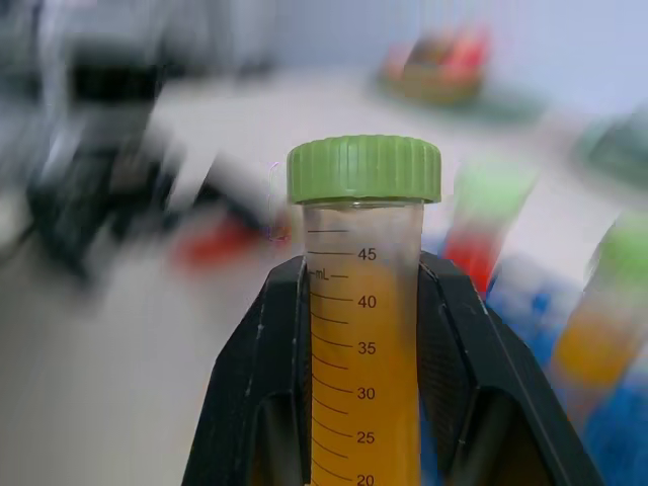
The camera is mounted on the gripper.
Query: Tell me how far into the scene the green cap seen at column 358, row 166 sits, measured from the camera. Answer in centimeters. Tell me briefly.
Result: 7.8 cm, roughly.
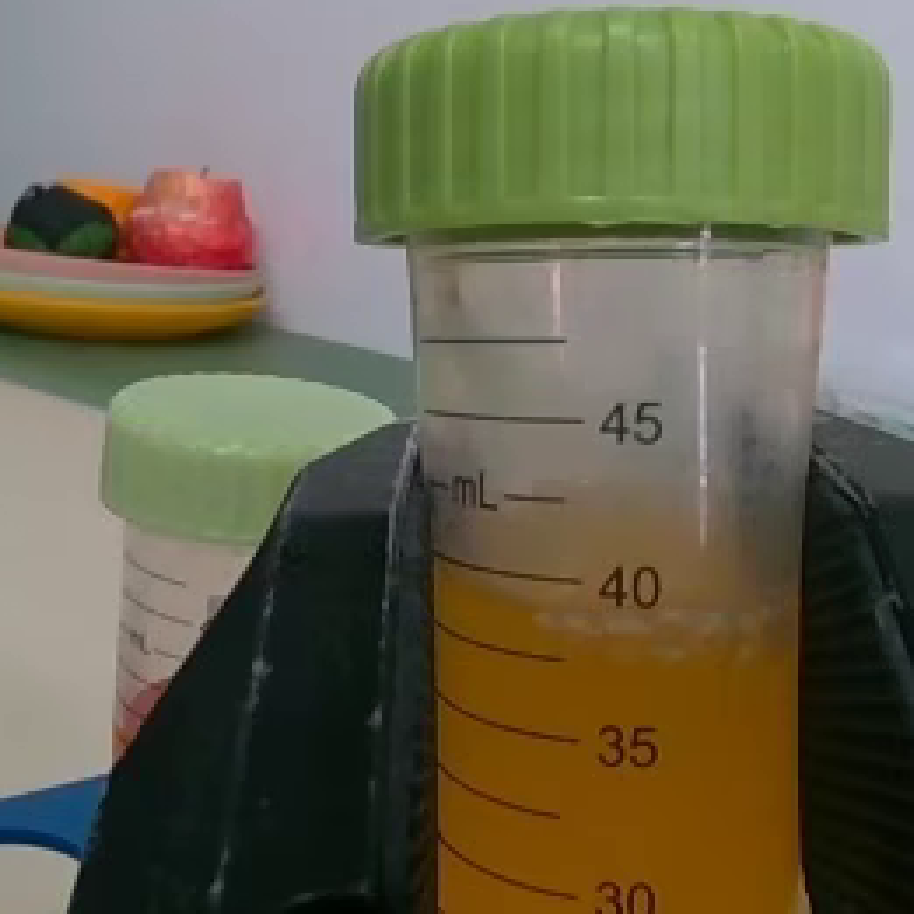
Query: Tell me how far into the scene the green cap seen at column 572, row 117 sits, measured from the camera. Answer in centimeters. Tell me briefly.
Result: 7.7 cm, roughly.
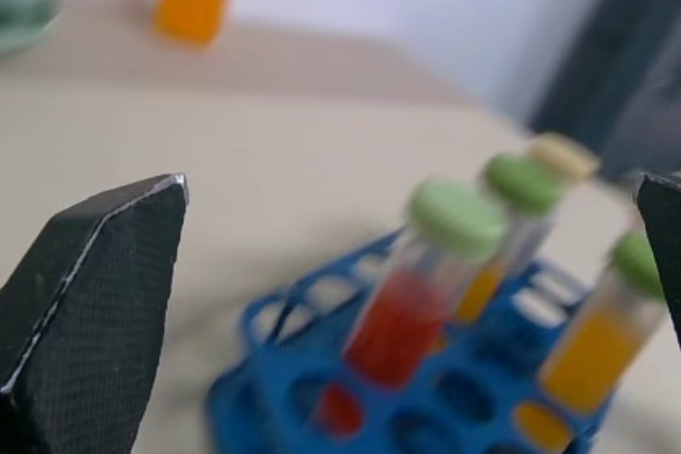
Query: Tell me how far into the scene the green cap seen at column 455, row 218 sits, measured from the camera. Answer in centimeters. Tell me briefly.
Result: 21.3 cm, roughly.
